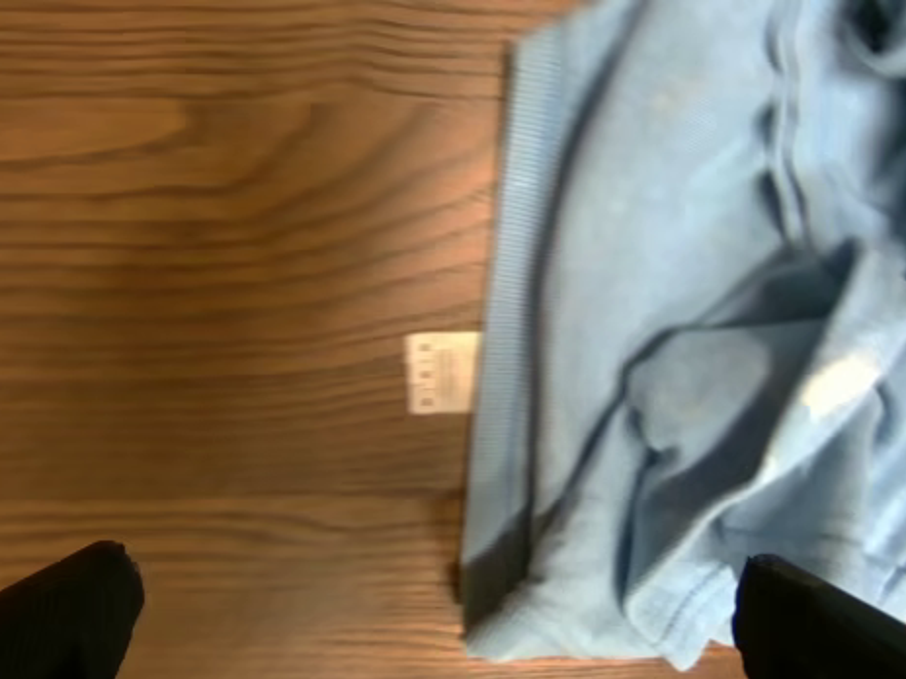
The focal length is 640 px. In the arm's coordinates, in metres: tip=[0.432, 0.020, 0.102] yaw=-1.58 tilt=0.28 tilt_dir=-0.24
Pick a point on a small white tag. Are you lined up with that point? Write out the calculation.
Small white tag: pixel (440, 371)
Where the gripper would land: (412, 394)
Offset right in the image ≈ 0.009 m
Offset up in the image ≈ 0.007 m
Image right, in the arm's axes = (cos(yaw), sin(yaw)) = (cos(-1.58), sin(-1.58)) = (-0.009, -1.000)
Image up, in the arm's axes = (-sin(yaw), cos(yaw)) = (1.000, -0.009)
Move = offset right × image right + offset up × image up = 0.009 × (-0.009, -1.000) + 0.007 × (1.000, -0.009) = (0.007, -0.009) m
Target = tip + move = (0.432, 0.020) + (0.007, -0.009) = (0.439, 0.011) m
Distance to move = √(0.007² + (-0.009)²) = 0.011 m
Lined up (within 0.02 m)? 0.011 < 0.02, so yes
